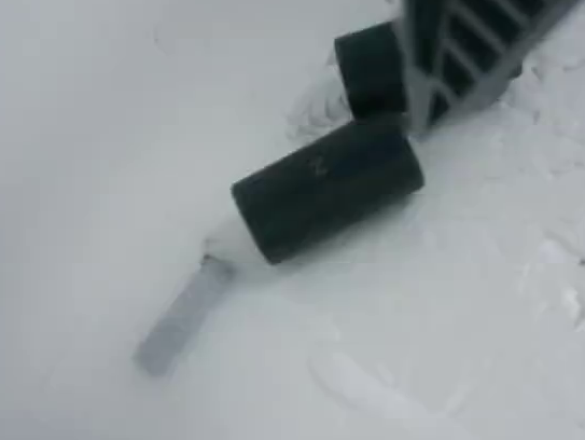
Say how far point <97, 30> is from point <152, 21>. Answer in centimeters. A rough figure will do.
2cm
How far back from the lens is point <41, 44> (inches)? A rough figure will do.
6in
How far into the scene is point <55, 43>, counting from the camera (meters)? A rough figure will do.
0.16m
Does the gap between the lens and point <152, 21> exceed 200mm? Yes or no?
no
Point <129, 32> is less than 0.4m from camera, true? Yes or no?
yes
